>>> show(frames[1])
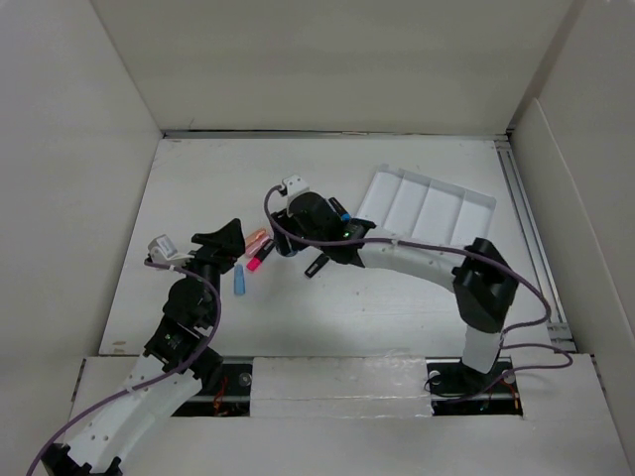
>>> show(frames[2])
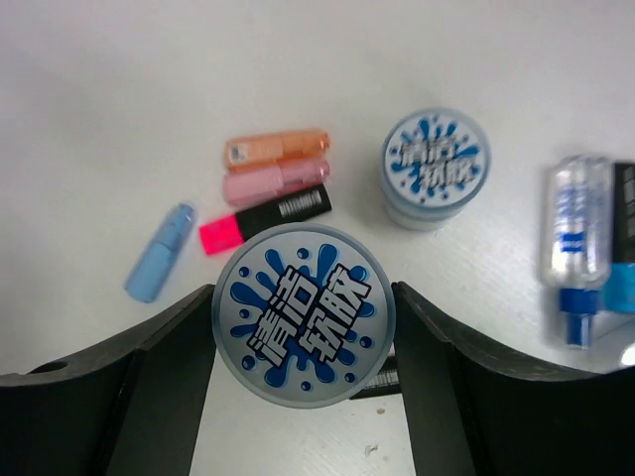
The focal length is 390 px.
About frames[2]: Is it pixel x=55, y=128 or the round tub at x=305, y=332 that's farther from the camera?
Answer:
pixel x=55, y=128
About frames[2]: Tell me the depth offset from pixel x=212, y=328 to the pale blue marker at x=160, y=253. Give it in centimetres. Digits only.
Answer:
17.9
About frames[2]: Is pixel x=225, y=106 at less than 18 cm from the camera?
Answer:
no
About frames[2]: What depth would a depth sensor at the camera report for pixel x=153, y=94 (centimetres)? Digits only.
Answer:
34.8
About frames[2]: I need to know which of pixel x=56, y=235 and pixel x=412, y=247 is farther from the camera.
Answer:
pixel x=56, y=235
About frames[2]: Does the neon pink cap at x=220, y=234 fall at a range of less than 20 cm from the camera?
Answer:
no
